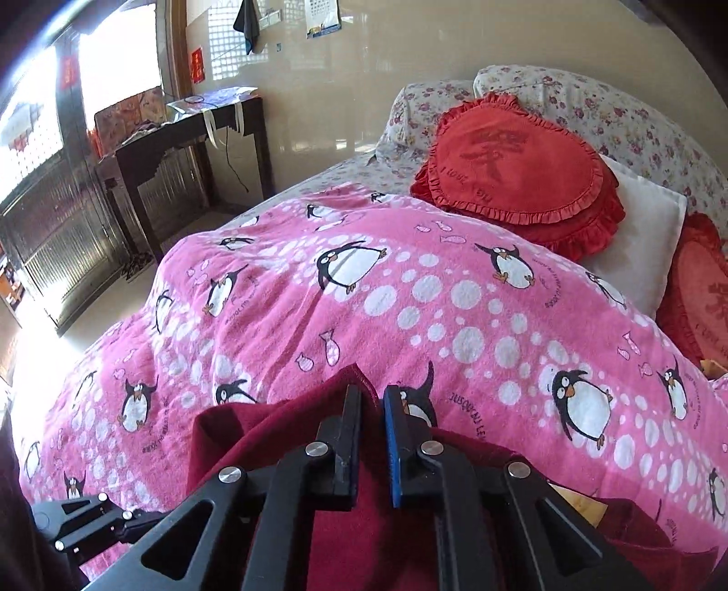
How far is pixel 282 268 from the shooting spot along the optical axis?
8.83 inches

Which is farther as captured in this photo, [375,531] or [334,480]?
[375,531]

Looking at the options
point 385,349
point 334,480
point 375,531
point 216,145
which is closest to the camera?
point 334,480

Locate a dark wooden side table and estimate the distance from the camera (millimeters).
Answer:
(182, 137), 874 millimeters

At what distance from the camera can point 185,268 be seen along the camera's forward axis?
26.2 centimetres

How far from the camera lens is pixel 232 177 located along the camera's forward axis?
1.581m

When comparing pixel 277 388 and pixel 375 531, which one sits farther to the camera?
pixel 277 388

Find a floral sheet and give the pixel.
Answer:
[605,105]

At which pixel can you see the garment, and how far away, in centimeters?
(291, 437), 12.0 centimeters

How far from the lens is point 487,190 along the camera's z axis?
40.3cm

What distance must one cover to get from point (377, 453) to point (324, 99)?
1.352m

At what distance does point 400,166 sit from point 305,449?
732 millimetres

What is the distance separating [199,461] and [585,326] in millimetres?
267

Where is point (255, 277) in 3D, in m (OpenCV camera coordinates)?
(-0.094, -0.039, 0.223)

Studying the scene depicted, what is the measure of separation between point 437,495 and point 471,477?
1.0cm

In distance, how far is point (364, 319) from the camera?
0.574ft

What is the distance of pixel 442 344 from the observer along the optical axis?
155 mm

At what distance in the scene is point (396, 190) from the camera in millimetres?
543

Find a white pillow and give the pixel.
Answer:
[646,227]

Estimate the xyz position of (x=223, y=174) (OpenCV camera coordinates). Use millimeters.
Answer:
(-1022, -1065, 1623)

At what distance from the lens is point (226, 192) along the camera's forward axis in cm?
173.9
